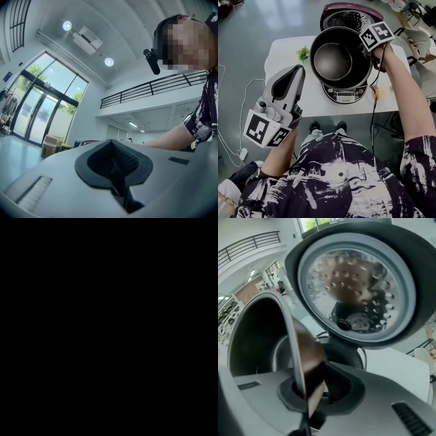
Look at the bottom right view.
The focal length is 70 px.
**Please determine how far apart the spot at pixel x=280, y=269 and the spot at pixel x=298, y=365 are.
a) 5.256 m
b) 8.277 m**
a) 5.256 m

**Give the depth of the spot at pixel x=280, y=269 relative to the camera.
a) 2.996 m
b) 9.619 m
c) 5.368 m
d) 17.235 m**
a) 2.996 m

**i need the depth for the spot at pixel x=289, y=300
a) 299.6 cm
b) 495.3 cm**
a) 299.6 cm

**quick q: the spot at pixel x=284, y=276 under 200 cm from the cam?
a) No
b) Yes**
a) No

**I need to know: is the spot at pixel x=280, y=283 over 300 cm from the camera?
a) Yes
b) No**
a) Yes

